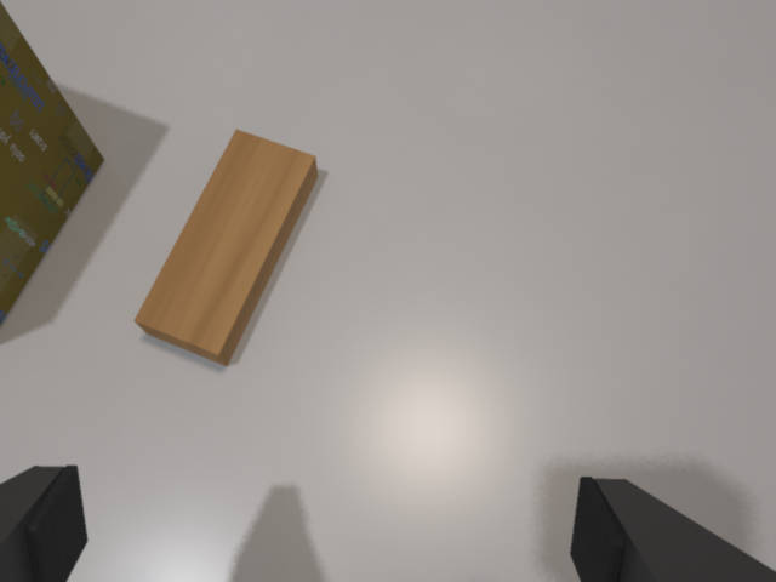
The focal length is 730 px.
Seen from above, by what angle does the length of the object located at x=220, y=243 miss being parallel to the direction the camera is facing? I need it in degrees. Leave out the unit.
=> 18
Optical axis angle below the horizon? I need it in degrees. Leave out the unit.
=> 69
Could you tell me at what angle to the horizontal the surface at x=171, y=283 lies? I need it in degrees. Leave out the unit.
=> 0
